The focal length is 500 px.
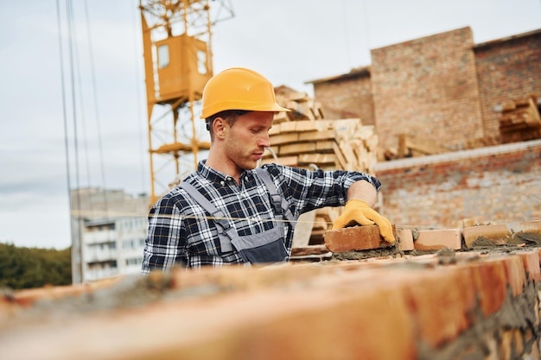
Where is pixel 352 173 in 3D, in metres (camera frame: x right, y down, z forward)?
(0.54, -0.05, 3.35)

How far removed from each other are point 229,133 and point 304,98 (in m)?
3.37

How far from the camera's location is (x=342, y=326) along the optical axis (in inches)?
26.5

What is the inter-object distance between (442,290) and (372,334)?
0.28 metres

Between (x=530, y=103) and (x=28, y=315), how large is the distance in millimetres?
10951

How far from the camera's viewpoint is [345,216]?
2807 mm

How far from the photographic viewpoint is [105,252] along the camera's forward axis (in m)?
43.8

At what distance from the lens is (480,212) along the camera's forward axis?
9.25m

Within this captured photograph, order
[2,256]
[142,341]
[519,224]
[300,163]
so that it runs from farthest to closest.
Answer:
[2,256], [300,163], [519,224], [142,341]

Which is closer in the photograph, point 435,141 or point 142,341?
point 142,341

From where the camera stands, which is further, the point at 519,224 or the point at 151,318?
the point at 519,224

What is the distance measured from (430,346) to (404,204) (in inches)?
366

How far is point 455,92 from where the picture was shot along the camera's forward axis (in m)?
15.1

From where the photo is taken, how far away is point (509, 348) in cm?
132

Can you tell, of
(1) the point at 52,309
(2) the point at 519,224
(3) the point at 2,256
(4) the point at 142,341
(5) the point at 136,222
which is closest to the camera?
(4) the point at 142,341

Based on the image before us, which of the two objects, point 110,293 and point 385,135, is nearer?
point 110,293

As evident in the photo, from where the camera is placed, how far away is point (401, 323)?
789mm

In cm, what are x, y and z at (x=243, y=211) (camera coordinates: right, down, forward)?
(-15, 18, 285)

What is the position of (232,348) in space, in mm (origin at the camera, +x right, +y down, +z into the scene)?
(-39, 176, 528)

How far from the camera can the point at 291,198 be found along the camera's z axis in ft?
10.7

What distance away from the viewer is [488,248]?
240 centimetres

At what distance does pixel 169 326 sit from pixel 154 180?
2222 centimetres

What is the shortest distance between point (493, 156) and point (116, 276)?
29.3 ft
